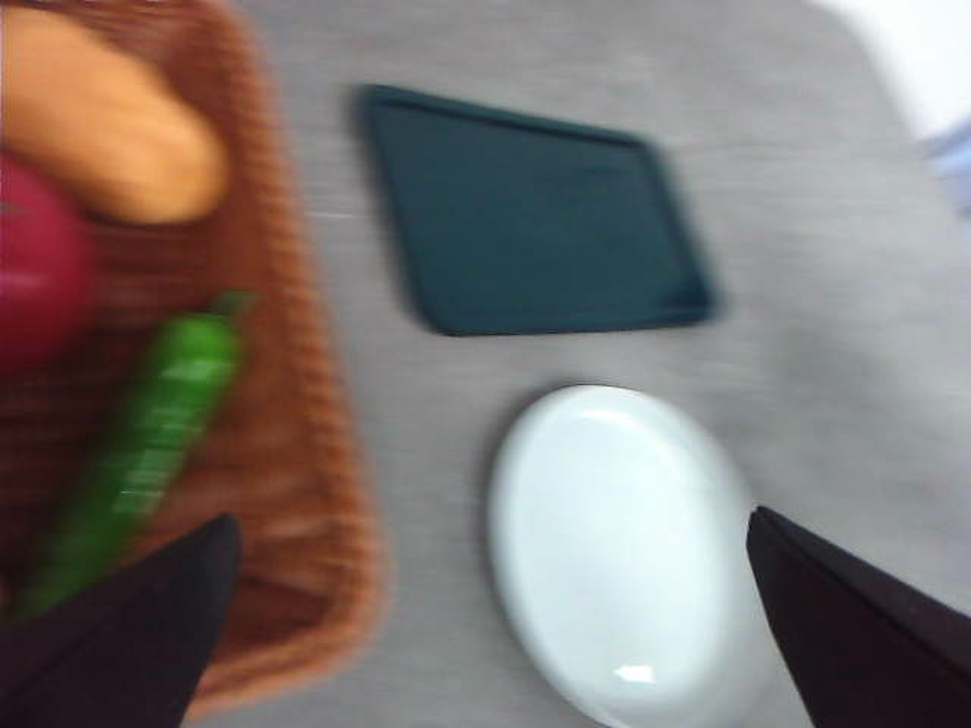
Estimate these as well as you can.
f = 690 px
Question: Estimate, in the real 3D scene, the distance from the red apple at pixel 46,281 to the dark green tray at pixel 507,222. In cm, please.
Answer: 27.7 centimeters

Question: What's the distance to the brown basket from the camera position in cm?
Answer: 27.5 centimeters

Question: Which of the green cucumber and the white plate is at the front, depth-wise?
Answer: the green cucumber

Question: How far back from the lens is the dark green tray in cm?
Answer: 45.1 centimeters

